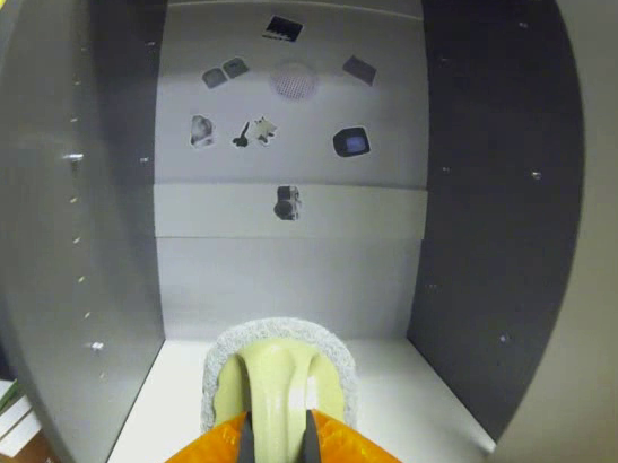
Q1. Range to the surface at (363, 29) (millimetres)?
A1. 417 millimetres

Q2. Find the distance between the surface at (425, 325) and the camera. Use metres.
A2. 0.45 metres

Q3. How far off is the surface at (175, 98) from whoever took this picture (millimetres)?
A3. 405 millimetres

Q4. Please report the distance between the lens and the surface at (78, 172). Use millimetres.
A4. 220 millimetres

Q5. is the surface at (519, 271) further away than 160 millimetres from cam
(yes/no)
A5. yes

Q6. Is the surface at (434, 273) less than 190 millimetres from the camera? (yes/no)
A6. no

